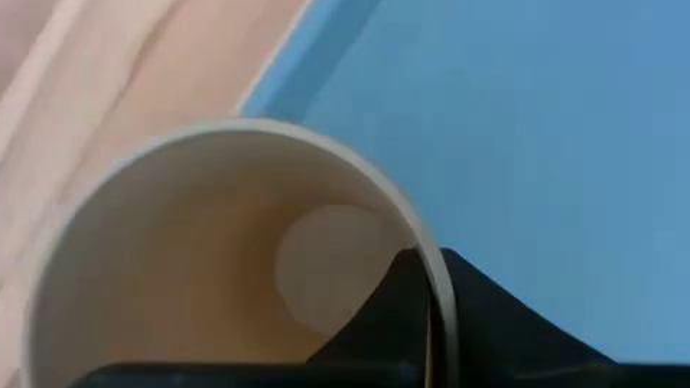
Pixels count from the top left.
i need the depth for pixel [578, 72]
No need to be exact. About 0.22 meters.
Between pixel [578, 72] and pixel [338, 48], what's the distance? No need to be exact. About 0.12 meters.
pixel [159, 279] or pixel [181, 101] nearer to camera Pixel [159, 279].
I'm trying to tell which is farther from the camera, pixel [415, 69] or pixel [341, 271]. Pixel [415, 69].
